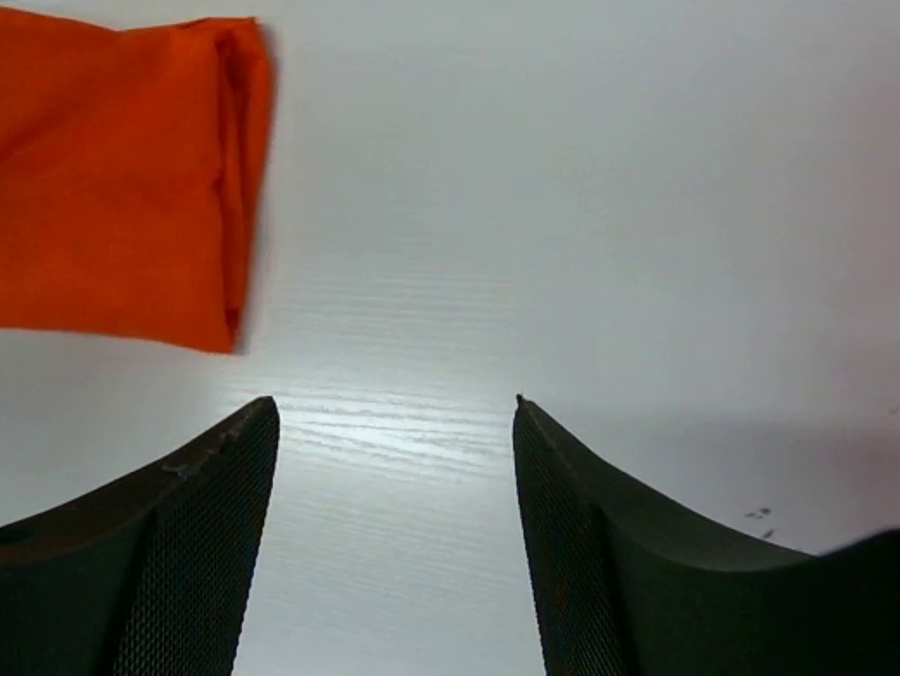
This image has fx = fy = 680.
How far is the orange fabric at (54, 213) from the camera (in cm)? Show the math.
Physical span ≈ 17.1 cm
Edges: (49, 328), (63, 20)
Span in pixels = √((63 - 49)² + (328 - 20)²) = 308 px
Depth = focal length × physical span / span in pixels = 680 × 17.1 / 308 = 37.8 cm
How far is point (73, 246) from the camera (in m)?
0.37
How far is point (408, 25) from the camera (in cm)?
38.7
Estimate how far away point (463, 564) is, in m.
0.34
